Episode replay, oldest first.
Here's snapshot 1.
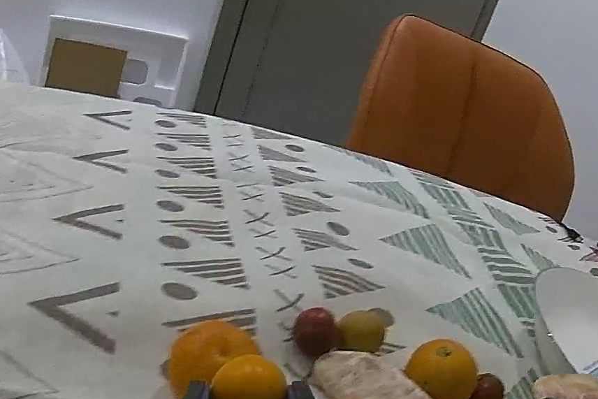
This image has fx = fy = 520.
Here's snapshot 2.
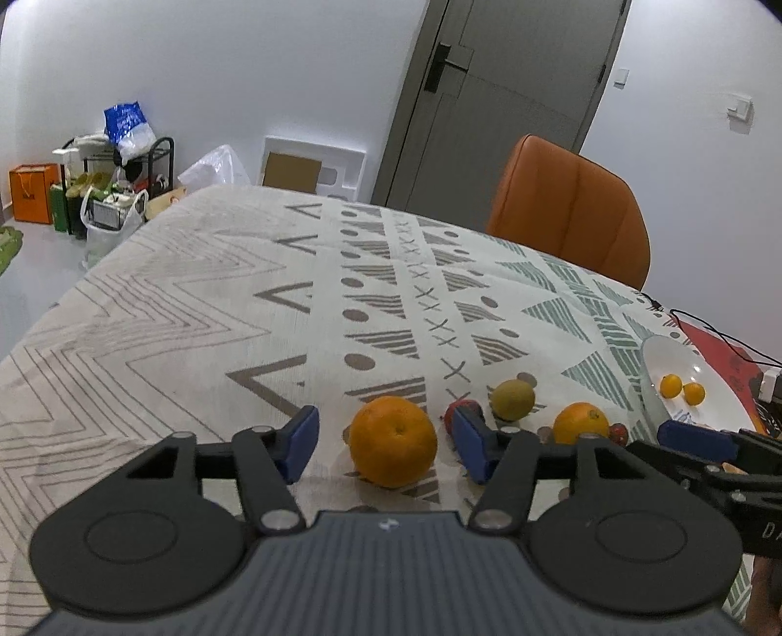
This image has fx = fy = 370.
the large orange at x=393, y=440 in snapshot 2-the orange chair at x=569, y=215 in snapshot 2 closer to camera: The large orange
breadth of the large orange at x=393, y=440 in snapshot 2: 1.6 inches
